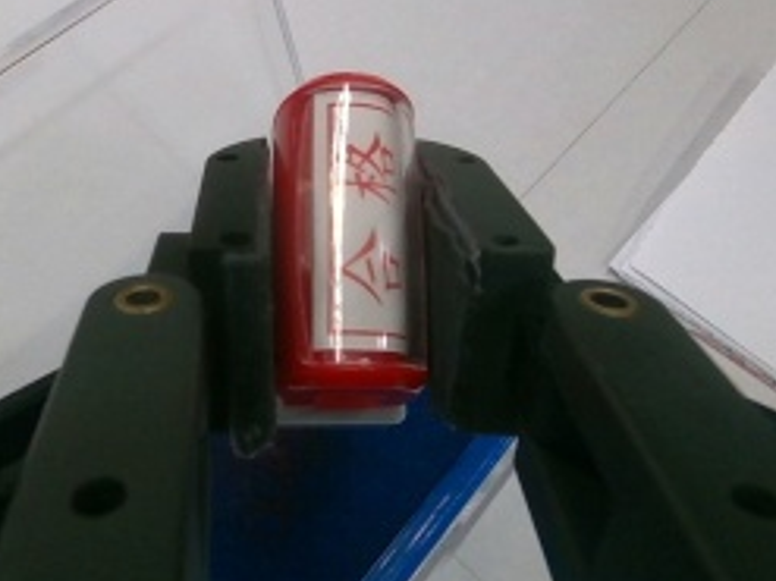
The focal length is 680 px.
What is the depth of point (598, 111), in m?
0.238
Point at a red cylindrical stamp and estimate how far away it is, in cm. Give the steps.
Position in the image: (344, 255)
Endpoints: (343, 73), (352, 406)
Apparent size = √((352 - 343)² + (406 - 73)²) = 333 px
True size ≈ 5.1 cm
Depth = focal length · true size / apparent size = 680 · 5.1 / 333 = 10.4 cm
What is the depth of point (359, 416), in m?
0.105
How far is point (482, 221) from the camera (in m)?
0.089
